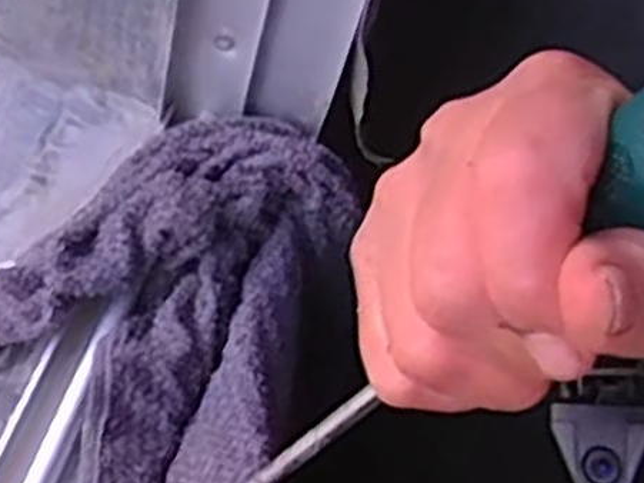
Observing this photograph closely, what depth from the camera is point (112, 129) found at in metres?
0.48

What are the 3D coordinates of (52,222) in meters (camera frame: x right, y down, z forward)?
(-0.120, -0.009, 0.447)

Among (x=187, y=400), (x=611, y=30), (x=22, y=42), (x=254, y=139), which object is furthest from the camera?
(x=611, y=30)

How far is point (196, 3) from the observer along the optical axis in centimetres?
42.2

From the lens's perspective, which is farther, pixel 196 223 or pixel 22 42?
pixel 22 42

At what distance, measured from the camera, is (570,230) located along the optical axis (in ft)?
0.70

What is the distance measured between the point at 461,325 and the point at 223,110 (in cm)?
25.9

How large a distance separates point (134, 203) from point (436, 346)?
0.19 metres

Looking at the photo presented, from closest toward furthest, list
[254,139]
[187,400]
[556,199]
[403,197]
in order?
[556,199]
[403,197]
[187,400]
[254,139]

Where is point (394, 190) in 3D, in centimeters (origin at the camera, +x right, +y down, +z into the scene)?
(1.8, -1.3, 26.2)

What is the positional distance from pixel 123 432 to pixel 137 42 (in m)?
0.19

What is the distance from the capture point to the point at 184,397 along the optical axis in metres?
0.38

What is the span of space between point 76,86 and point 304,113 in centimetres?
12.1

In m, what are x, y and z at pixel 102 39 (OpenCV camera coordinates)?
(-0.104, -0.096, 0.471)

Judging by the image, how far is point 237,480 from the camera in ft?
1.11

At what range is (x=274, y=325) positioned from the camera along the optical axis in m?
0.40

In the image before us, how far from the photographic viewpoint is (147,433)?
0.37 meters

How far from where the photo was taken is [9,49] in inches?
19.35

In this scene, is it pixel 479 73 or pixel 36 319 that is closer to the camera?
pixel 36 319

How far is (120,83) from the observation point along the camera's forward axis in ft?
1.60

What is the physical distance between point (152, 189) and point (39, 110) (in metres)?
0.12

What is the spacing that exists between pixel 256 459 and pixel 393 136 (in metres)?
0.47

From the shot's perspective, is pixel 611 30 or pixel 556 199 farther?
pixel 611 30
